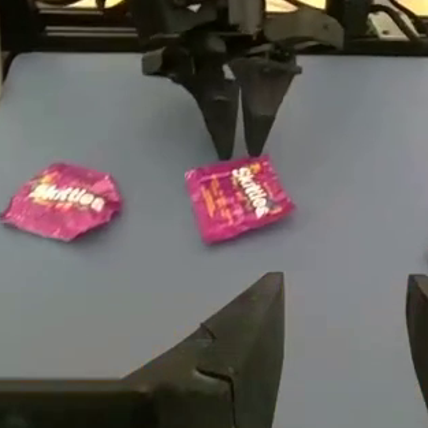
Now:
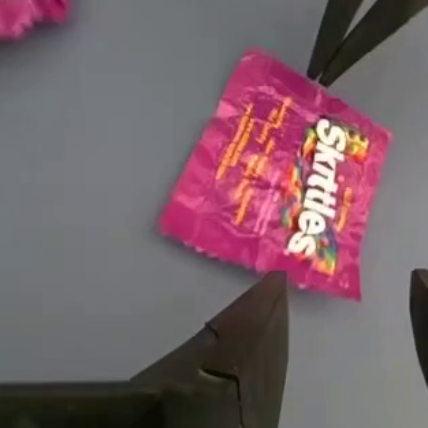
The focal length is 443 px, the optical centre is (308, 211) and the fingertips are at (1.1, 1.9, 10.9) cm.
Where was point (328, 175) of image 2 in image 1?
[252, 185]
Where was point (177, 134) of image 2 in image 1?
[186, 219]
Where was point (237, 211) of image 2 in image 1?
[228, 220]
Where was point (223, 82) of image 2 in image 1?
[188, 188]
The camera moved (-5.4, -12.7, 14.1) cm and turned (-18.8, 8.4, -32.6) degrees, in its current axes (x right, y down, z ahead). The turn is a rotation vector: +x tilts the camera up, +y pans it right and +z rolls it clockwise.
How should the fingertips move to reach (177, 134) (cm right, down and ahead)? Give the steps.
Match in image 1: (186, 219)
Lens distortion: small
Without the rotation = (186, 219) rotated by (18.8, -8.4, 32.6) degrees = (164, -25)
Disparity in y = -25 − 134 = -159 px
Pixels from centre = -25 − 211 = -236 px
Depth = (focal length × move down − pixels from centre × move ahead) / disparity = (443 × (-12.7) − (-236) × 14.1) / (-159) = (-5626.1 − (-3327.6)) / (-159) = -2298.5 / (-159) = 14.5 cm
Right of the camera = (x − centre x) × depth / focal length = (177 − 308) × 14.5 / 443 = -4.3 cm
Down from the camera = (y − centre y) × depth / focal length = (134 − 211) × 14.5 / 443 = -2.5 cm
From the fingertips = (right, down, depth) − fingertips = (-4.3, -2.5, 14.5) − (1.1, 1.9, 10.9) = (-5.4, -4.4, 3.6) cm
Would the fingertips close on that exact spot? no
